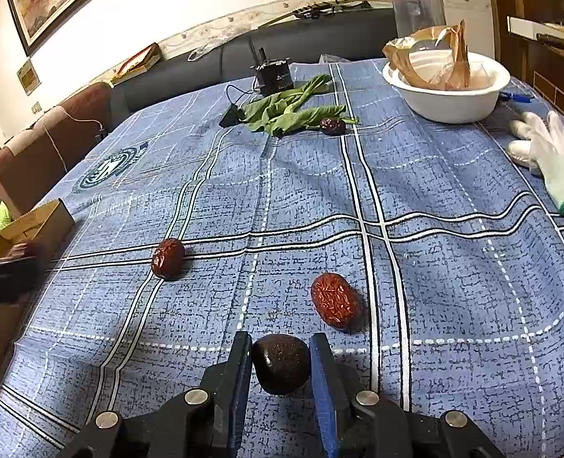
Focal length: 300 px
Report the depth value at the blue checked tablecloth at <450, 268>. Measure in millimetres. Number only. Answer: 146
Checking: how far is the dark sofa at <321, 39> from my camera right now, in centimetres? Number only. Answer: 106.9
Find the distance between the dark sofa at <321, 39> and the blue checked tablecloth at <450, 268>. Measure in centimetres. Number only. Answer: 124.4
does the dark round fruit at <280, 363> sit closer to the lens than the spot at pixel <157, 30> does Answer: Yes.
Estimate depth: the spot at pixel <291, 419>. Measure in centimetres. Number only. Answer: 10.8
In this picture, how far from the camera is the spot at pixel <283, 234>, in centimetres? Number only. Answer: 20.0
